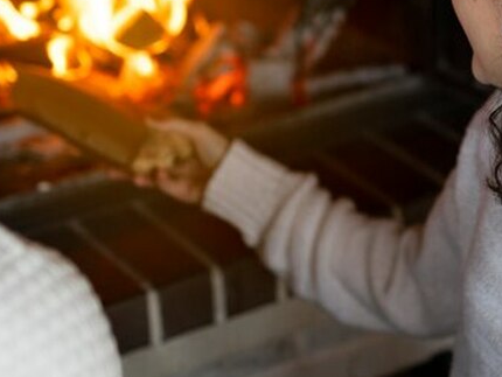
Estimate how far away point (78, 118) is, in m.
1.94
